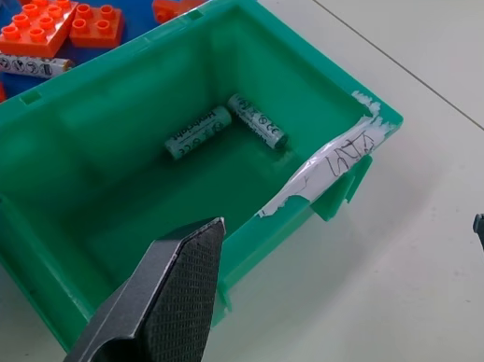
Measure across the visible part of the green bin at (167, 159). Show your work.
Real size: about 17.8 cm
Opposite edges: (23, 292), (301, 37)
Apparent size = sqrt((301 - 23)^2 + (292 - 37)^2) = 377 px
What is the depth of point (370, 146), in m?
0.18
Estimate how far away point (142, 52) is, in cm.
18.6
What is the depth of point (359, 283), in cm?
22.5
